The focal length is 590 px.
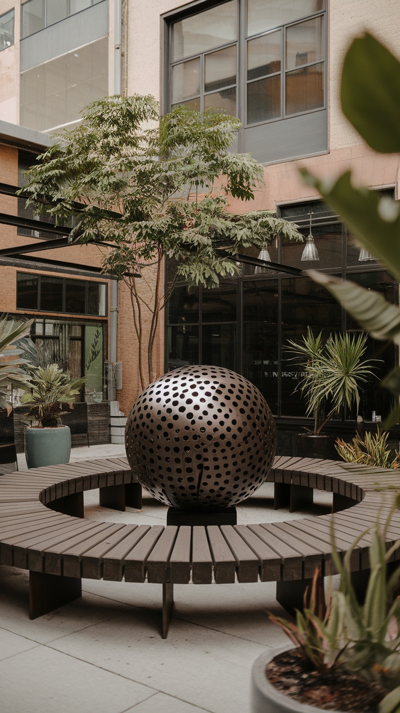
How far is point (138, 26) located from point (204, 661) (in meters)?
15.1

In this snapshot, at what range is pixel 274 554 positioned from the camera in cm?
325

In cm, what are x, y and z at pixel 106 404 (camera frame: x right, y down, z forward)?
(-199, 101, 1260)

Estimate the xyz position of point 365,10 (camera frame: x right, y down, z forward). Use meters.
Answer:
(3.01, -6.30, 10.80)

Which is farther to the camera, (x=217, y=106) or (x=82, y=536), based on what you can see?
(x=217, y=106)

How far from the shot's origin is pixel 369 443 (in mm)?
7535

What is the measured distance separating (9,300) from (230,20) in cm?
782

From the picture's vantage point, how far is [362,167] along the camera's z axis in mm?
10641

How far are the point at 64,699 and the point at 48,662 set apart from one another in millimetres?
394

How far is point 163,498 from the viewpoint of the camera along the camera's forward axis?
4.42m

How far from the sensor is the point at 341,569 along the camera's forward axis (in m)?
1.56

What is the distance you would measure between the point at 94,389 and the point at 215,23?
8.81 m

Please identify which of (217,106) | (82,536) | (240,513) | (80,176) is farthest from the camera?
(217,106)

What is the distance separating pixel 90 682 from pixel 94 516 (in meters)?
3.26

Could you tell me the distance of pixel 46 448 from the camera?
8.28m

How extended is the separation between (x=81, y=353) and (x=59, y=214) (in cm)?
534

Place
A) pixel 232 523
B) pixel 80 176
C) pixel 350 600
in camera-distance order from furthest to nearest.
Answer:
pixel 80 176
pixel 232 523
pixel 350 600

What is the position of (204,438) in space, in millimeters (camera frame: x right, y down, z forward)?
(32, 568, 4098)

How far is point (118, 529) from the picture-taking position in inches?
149

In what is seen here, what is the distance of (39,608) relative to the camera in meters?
3.55

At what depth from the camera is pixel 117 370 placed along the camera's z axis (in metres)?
14.4

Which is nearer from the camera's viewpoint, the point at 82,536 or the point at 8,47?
the point at 82,536

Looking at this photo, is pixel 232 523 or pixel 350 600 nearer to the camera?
pixel 350 600
